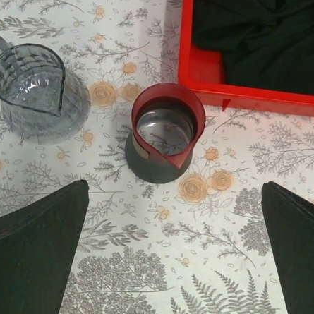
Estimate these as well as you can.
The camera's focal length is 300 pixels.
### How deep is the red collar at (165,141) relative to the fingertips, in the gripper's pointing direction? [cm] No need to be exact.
20 cm

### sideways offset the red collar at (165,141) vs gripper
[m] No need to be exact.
left: 0.02 m

